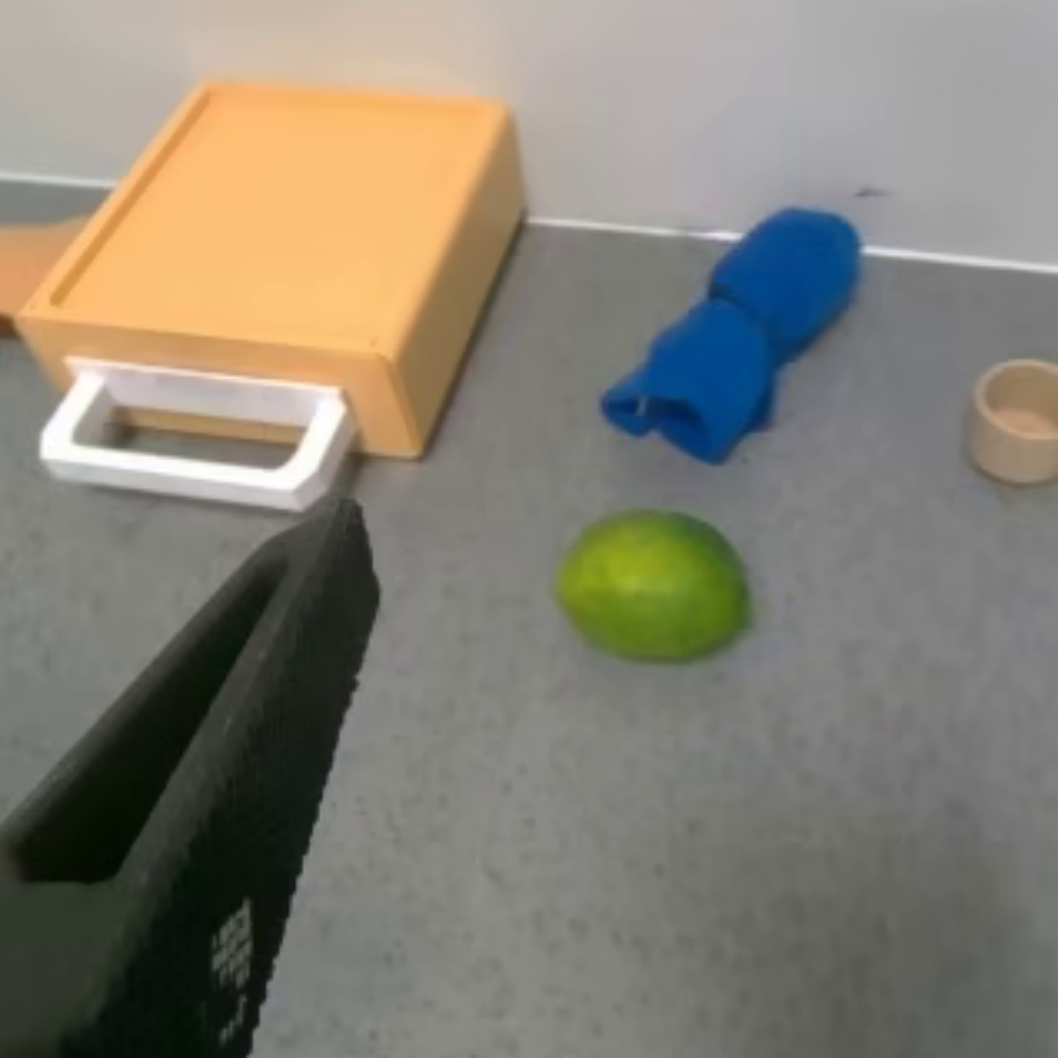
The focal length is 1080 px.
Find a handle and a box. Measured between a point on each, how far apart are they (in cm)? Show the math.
Handle: pixel (114, 387), depth ≈ 54.7 cm
Box: pixel (284, 257), depth ≈ 55.0 cm
Gap across the image ≈ 10.9 cm
Depth gap = 55.0 - 54.7 = 0.3 cm
Total distance = √(gap across the image² + depth gap²) = √(10.9² + 0.3²) = 10.9 cm
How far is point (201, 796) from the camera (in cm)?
8.2
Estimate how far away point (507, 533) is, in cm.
53.8
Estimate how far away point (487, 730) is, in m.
0.48
